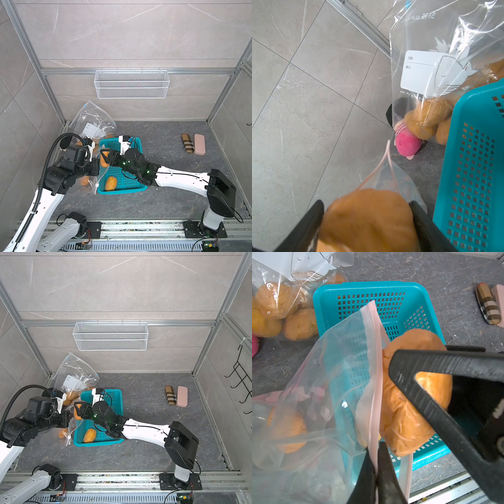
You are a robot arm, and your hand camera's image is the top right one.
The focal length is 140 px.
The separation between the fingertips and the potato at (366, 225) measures 2.6cm.
